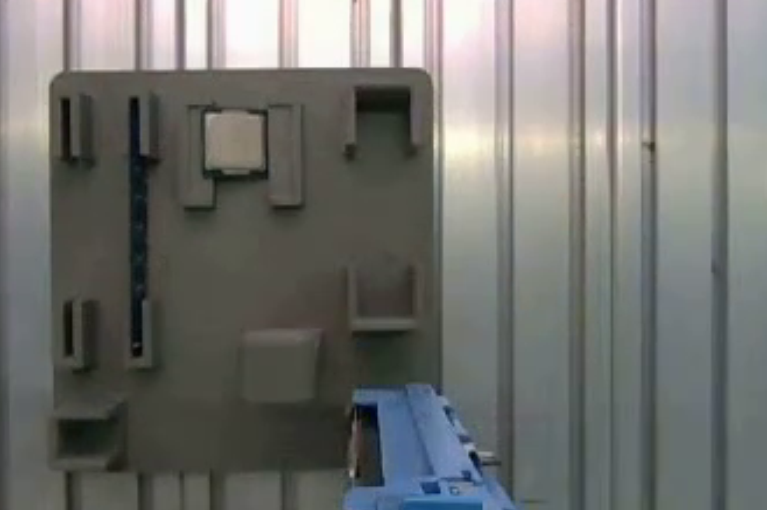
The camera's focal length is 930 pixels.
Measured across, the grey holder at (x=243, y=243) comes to 20.8 cm.
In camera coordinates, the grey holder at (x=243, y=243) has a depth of 50.3 cm.
